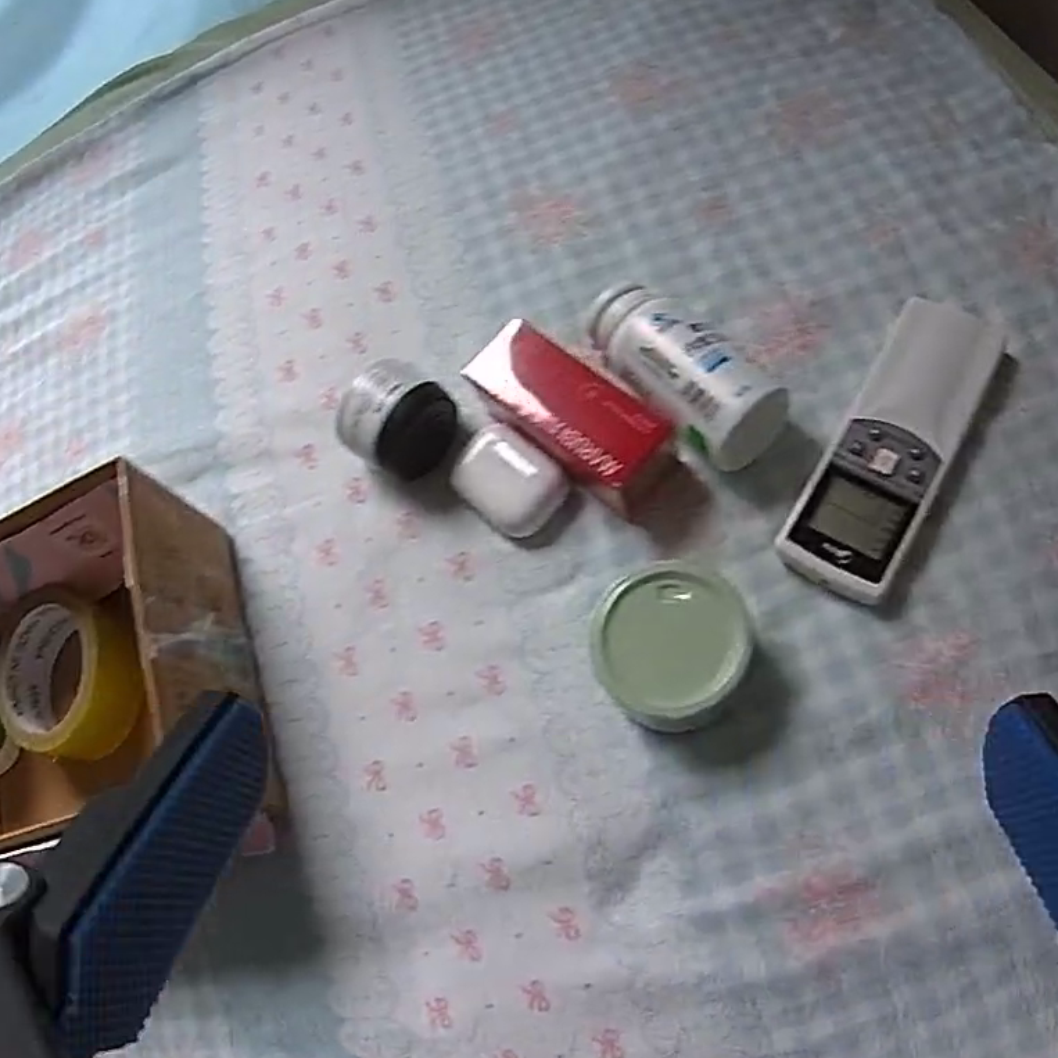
Would a person facing the camera see the white remote to the right of the white-lidded jar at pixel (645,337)?
A) yes
B) no
Answer: B
Counting the white remote and the white-lidded jar, how many lie further left in the image than the white-lidded jar: none or one?
A) none
B) one
Answer: A
